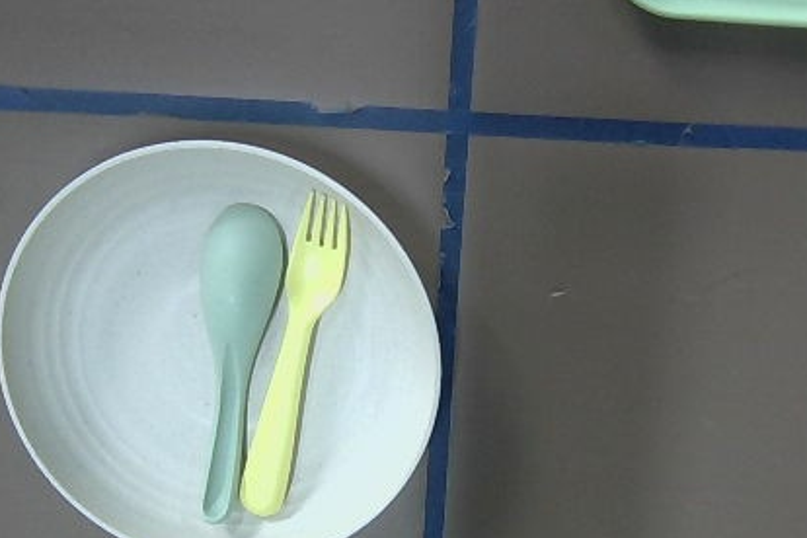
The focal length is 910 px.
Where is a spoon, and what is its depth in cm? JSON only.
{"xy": [242, 258], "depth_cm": 39.8}
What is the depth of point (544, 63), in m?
0.389
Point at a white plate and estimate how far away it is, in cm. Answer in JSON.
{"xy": [104, 349], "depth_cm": 42.5}
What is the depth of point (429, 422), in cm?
41.4
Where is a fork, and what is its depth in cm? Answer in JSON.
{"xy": [320, 248], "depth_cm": 40.5}
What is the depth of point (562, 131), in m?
0.398
